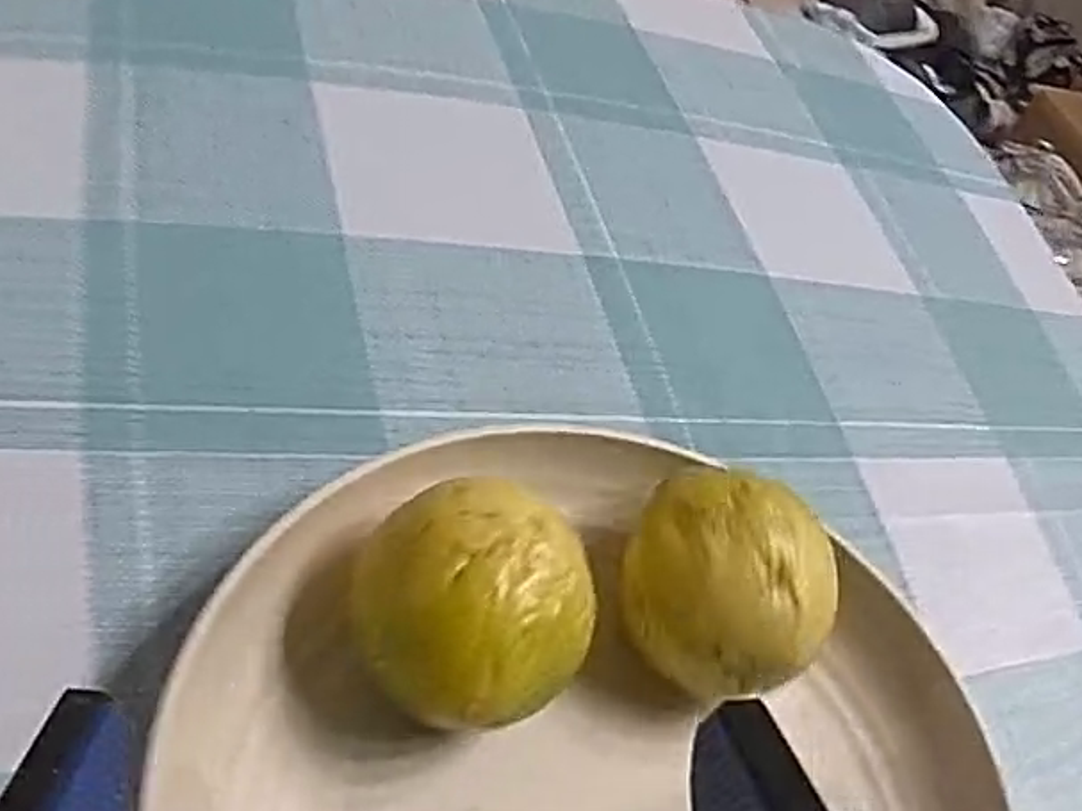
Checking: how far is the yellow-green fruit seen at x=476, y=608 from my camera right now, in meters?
0.192 meters.
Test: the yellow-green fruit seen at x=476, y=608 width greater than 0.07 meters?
No.
